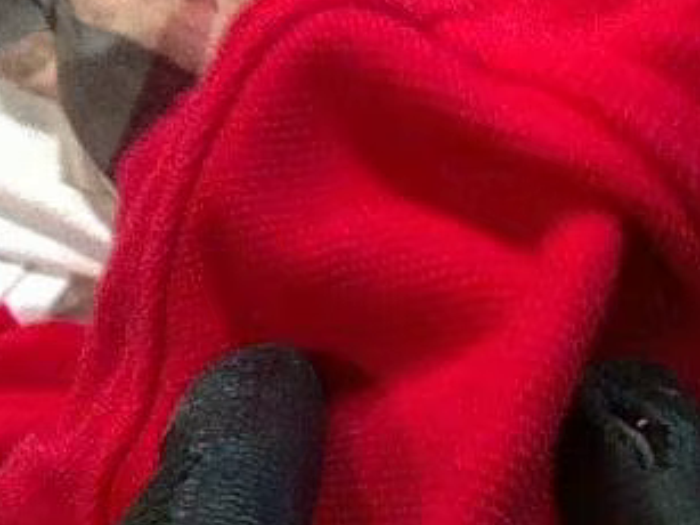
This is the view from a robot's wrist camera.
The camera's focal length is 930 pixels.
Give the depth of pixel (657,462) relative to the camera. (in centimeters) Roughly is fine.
Estimated at 7 cm.
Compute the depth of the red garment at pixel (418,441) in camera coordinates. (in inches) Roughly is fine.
It's about 3 in away.
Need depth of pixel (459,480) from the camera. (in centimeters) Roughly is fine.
8 cm.
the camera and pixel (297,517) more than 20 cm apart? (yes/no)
No
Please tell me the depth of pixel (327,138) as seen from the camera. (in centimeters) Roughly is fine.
Approximately 9 cm.
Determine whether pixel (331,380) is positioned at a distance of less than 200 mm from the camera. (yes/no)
Yes
